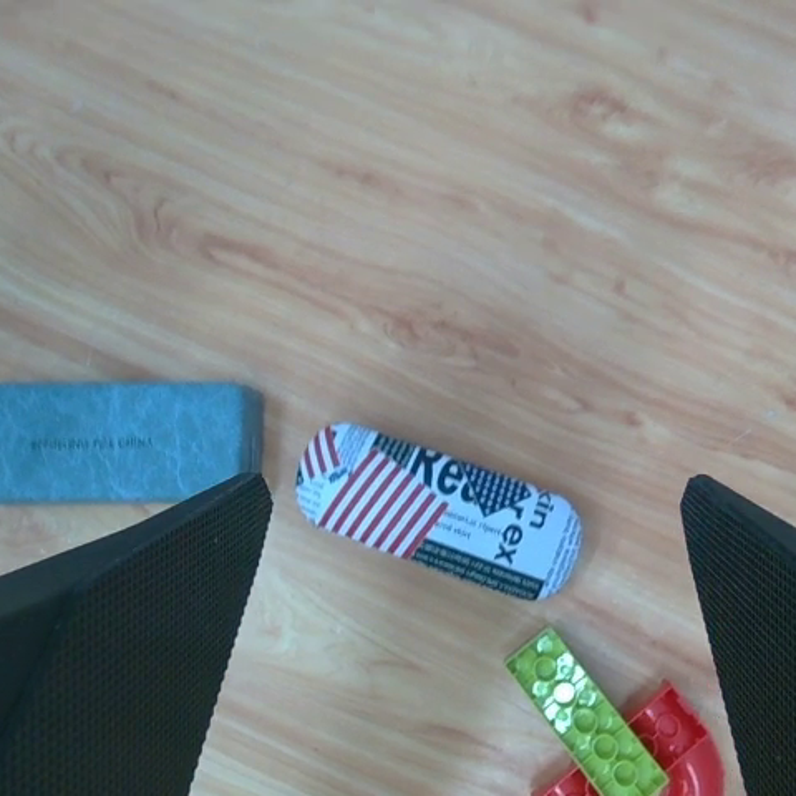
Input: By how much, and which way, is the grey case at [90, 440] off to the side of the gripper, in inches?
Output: 8.7 in left
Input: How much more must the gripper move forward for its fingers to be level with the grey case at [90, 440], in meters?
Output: 0.150 m
